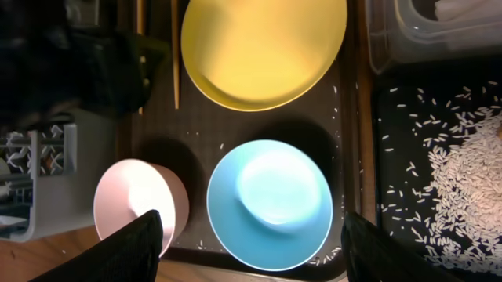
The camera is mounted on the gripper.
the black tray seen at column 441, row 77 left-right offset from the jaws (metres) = 0.18 to the right
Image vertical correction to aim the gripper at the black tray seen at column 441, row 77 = up
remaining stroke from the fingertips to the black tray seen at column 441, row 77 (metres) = 0.16
